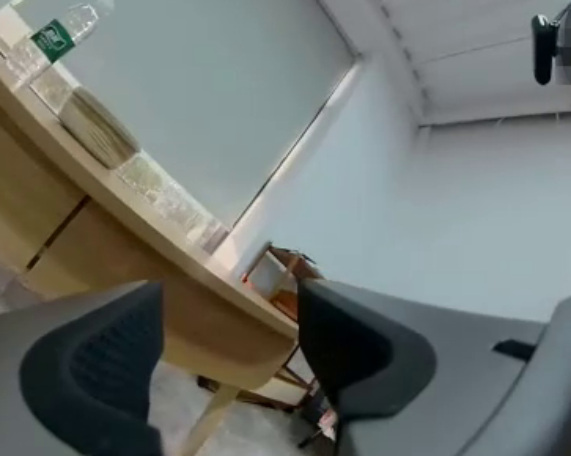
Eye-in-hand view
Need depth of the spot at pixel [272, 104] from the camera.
Somewhere near 1.59 m.
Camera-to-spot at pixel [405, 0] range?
The spot at pixel [405, 0] sits about 1.65 m away.
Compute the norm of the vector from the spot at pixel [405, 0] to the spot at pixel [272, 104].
Estimated: 1.89 m.
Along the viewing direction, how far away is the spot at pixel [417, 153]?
Maybe 2.64 m.
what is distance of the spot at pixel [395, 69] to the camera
Around 2.21 m.
